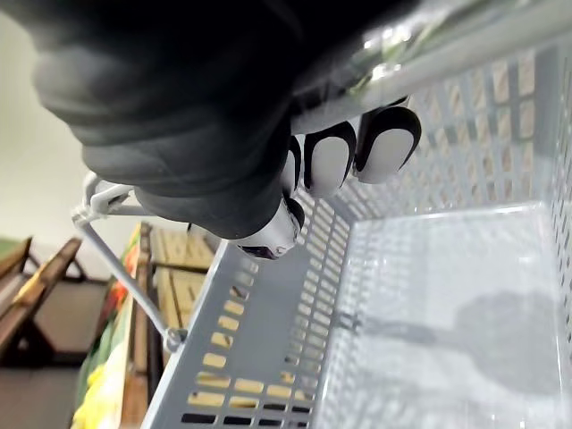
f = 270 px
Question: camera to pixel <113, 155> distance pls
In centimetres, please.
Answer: 5.7 cm

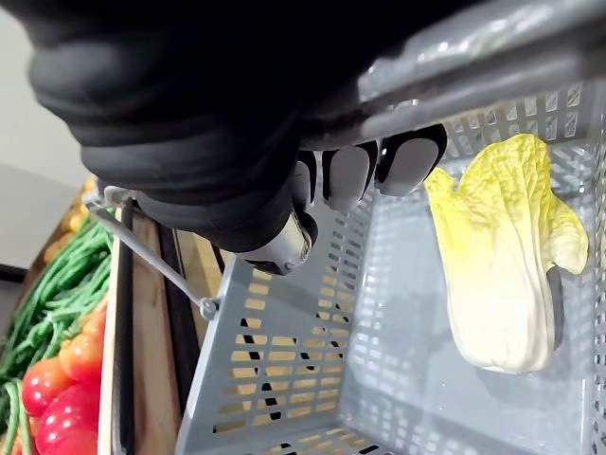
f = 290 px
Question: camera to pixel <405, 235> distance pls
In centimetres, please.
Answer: 33.4 cm

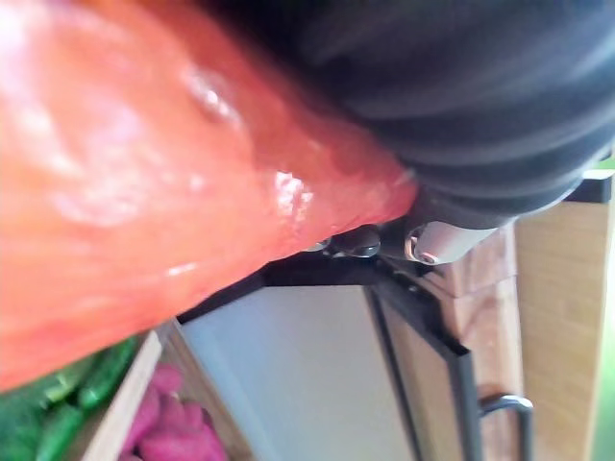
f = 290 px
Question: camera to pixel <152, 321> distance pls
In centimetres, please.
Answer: 9.0 cm

